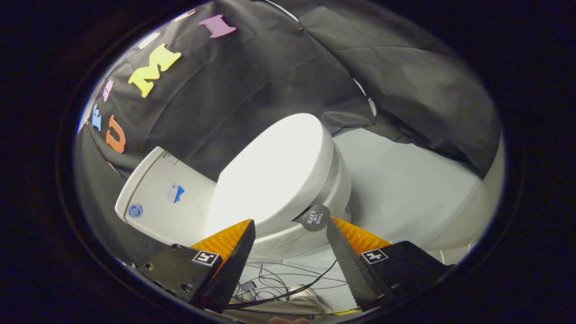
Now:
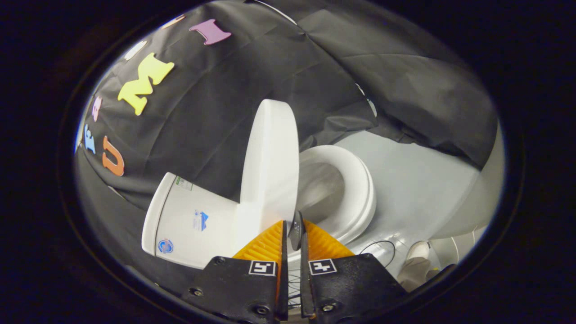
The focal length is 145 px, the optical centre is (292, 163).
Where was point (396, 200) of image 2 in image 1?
[383, 202]
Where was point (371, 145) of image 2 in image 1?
[366, 142]
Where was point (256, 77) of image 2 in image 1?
[256, 68]
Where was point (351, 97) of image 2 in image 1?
[348, 92]
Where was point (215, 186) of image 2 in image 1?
[207, 171]
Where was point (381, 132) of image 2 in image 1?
[378, 130]
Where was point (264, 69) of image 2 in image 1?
[264, 61]
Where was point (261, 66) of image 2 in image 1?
[261, 58]
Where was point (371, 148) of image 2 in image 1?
[365, 146]
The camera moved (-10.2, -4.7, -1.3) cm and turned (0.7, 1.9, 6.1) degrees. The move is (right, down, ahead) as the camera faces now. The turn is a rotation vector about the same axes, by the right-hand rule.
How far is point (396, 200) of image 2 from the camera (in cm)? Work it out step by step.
In image 1: (383, 202)
Lens distortion: too large to triangulate
Estimated depth ≈ 51.1 cm
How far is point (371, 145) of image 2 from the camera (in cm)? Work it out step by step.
In image 1: (366, 142)
Lens distortion: too large to triangulate
Estimated depth ≈ 81.4 cm
